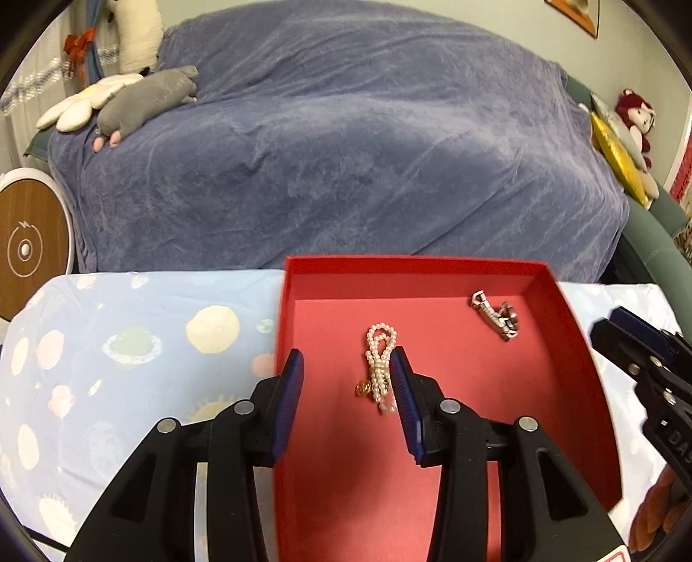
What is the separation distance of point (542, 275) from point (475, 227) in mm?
507

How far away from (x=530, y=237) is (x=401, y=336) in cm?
72.4

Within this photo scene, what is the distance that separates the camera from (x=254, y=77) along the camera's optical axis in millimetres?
714

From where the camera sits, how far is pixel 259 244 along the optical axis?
70.6cm

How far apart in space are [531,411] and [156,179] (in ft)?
2.878

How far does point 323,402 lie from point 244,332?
0.084m

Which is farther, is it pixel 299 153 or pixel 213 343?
pixel 299 153

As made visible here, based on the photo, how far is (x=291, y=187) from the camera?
0.609m

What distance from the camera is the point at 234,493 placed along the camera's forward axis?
1.73 inches

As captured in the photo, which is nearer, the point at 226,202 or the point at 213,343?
the point at 213,343

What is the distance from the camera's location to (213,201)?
62.0 centimetres

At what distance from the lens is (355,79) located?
2.327ft

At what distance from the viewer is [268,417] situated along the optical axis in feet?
0.249

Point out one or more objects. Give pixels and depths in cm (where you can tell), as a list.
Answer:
- box (580,346)
- pearls (381,368): 17.6 cm

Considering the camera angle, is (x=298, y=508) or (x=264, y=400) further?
(x=298, y=508)

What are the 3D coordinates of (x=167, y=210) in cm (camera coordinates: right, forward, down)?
(-51.3, 61.5, -22.9)

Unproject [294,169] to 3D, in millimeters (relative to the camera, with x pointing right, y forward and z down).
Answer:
(-126, 582, -288)

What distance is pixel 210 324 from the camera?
20.1 centimetres
